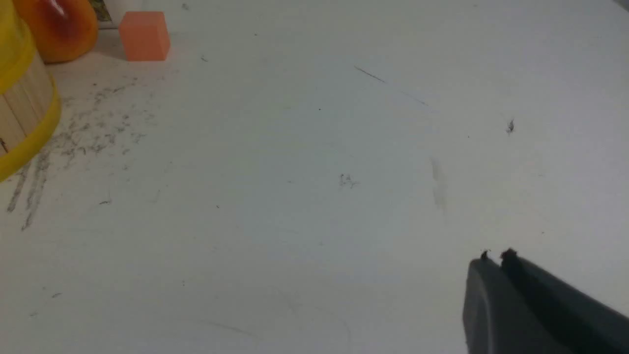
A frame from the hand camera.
the surface at x=59, y=72 distance to camera: 42.6 centimetres
sensor-to-surface at x=370, y=265 distance: 26.9 centimetres
the surface at x=513, y=212 depth: 30.4 centimetres
nearer item, the surface at x=443, y=15 vs the surface at x=433, y=157: the surface at x=433, y=157
farther from camera (the surface at x=352, y=271 vs the surface at x=532, y=47): the surface at x=532, y=47
distance the surface at x=59, y=72 to the surface at x=352, y=271: 35.1 centimetres
the surface at x=532, y=47 ↔ the surface at x=513, y=212 distance: 26.5 centimetres
distance the surface at x=370, y=265 to the surface at x=433, y=157: 11.8 centimetres
